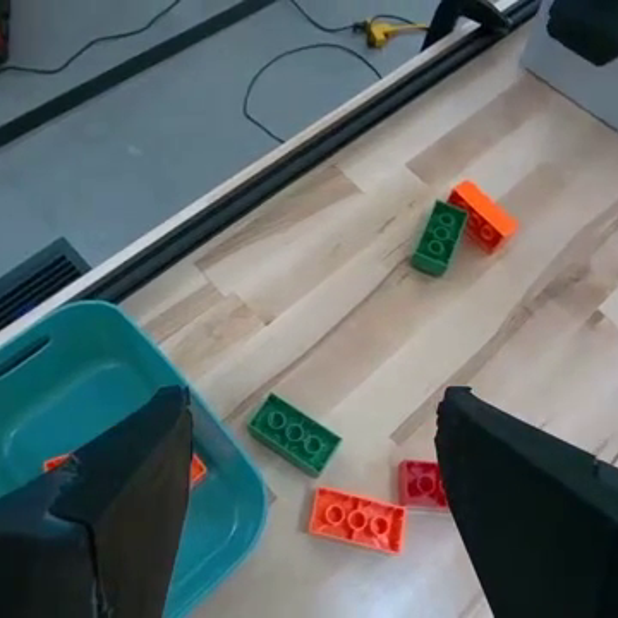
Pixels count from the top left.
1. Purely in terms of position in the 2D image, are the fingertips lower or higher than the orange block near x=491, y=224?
Lower
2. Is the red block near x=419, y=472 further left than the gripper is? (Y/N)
N
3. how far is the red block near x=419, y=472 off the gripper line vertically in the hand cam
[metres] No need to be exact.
Down: 0.19 m
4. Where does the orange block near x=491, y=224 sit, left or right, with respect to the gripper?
Right
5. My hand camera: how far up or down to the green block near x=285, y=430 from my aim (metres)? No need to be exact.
Down: 0.16 m
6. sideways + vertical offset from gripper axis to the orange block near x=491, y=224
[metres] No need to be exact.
Right: 0.19 m and down: 0.04 m
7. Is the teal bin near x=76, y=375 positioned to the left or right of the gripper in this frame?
Left
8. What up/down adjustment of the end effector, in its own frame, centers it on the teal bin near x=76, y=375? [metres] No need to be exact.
Down: 0.14 m
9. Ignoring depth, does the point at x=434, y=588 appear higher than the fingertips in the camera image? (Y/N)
N
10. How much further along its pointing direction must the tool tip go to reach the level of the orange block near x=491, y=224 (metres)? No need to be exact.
0.39 m
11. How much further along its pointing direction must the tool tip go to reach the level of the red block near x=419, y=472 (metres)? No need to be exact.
0.24 m
